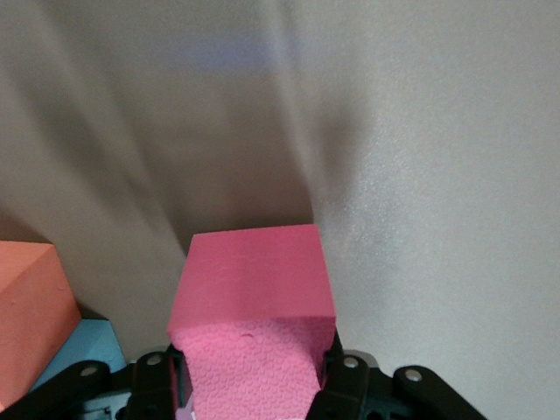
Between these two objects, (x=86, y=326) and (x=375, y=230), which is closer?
(x=375, y=230)

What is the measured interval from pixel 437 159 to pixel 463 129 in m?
0.016

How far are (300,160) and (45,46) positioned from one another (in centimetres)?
11.3

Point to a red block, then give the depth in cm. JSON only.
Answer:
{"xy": [254, 270], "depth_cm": 14.2}

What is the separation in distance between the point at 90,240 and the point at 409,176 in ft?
0.550

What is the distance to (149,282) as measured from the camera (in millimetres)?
196

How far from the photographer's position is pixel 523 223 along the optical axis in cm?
16.4

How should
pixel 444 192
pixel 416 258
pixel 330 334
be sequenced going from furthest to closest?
pixel 416 258 > pixel 444 192 > pixel 330 334

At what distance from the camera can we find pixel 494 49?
0.126 m

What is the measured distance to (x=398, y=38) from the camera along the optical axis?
12.6 centimetres

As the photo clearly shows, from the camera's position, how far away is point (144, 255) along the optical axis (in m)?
0.186

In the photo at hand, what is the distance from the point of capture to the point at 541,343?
0.673 ft

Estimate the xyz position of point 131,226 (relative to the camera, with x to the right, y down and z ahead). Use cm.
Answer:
(-7.9, 0.7, 17.7)

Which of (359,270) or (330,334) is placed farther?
(359,270)

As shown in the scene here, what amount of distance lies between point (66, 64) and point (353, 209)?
0.139 metres

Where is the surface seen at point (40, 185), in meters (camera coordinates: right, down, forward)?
(-0.120, -0.014, 0.167)

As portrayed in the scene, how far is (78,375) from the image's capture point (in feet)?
0.340

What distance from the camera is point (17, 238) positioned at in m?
0.185
